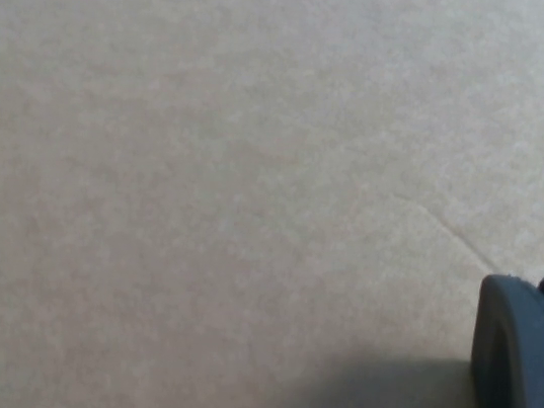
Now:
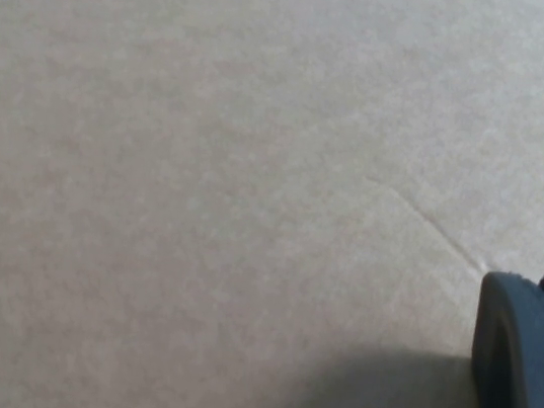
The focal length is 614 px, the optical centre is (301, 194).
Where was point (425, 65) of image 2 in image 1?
[453, 81]
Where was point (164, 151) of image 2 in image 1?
[196, 175]
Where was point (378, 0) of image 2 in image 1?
[404, 20]
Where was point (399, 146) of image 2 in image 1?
[427, 162]
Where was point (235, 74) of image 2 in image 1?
[264, 98]
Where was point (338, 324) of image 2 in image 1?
[367, 341]
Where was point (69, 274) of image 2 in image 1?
[107, 296]
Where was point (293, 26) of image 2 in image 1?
[320, 50]
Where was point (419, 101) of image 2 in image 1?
[447, 118]
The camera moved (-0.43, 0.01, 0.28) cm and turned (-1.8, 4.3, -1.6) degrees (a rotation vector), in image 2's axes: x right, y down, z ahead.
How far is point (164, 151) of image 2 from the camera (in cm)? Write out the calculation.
In image 1: (196, 175)
Lens distortion: small
Without the rotation = (196, 175) rotated by (1.8, -4.3, 1.6) degrees = (149, 152)
Disparity in x = 149 - 164 = -15 px
Pixels from centre = 149 - 301 = -152 px
Depth = (focal length * move right - pixels from centre * move ahead) / disparity = (614 * (-0.43) - (-152) * 0.28) / (-15) = (-264.02 - (-42.56)) / (-15) = -221.46 / (-15) = 14.8 cm
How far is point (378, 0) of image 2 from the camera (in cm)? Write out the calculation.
In image 1: (404, 20)
Lens distortion: small
Without the rotation = (404, 20) rotated by (1.8, -4.3, 1.6) degrees = (363, 3)
Disparity in x = 363 - 378 = -15 px
Pixels from centre = 363 - 301 = 62 px
Depth = (focal length * move right - pixels from centre * move ahead) / disparity = (614 * (-0.43) - 62 * 0.28) / (-15) = (-264.02 - 17.36) / (-15) = -281.38 / (-15) = 18.8 cm
